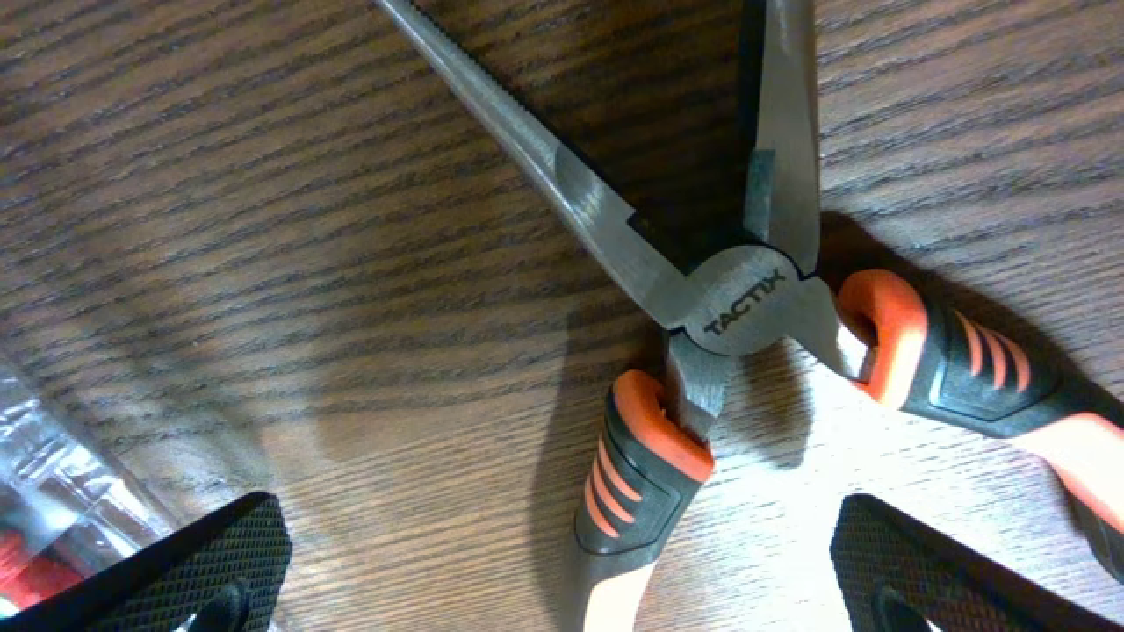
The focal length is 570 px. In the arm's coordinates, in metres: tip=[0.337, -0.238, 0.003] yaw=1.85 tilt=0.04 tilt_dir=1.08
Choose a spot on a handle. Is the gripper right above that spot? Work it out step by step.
Handle: pixel (650, 473)
Going straight down, the gripper lands at: (554, 473)
Error right in the picture ≈ 0.014 m
Error up in the picture ≈ 0.016 m
Picture right, in the arm's axes = (cos(yaw), sin(yaw)) = (cos(1.85), sin(1.85)) = (-0.276, 0.961)
Picture up, in the arm's axes = (-sin(yaw), cos(yaw)) = (-0.961, -0.276)
Move = error right · picture right + error up · picture up = 0.014 · (-0.276, 0.961) + 0.016 · (-0.961, -0.276) = (-0.019, 0.009) m
New position = tip + move = (0.337, -0.238) + (-0.019, 0.009) = (0.318, -0.229) m
Length of the move = √((-0.019)² + 0.009²) = 0.021 m
Lined up (within 0.02 m)? 0.021 ≥ 0.02, so no
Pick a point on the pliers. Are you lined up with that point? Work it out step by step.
Pliers: pixel (938, 367)
Going straight down, the gripper lands at: (554, 473)
Error right in the picture ≈ 0.051 m
Error up in the picture ≈ 0.033 m
Picture right, in the arm's axes = (cos(yaw), sin(yaw)) = (cos(1.85), sin(1.85)) = (-0.276, 0.961)
Picture up, in the arm's axes = (-sin(yaw), cos(yaw)) = (-0.961, -0.276)
Move = error right · picture right + error up · picture up = 0.051 · (-0.276, 0.961) + 0.033 · (-0.961, -0.276) = (-0.046, 0.040) m
New position = tip + move = (0.337, -0.238) + (-0.046, 0.040) = (0.291, -0.198) m
Length of the move = √((-0.046)² + 0.040²) = 0.061 m
Lined up (within 0.02 m)? 0.061 ≥ 0.02, so no
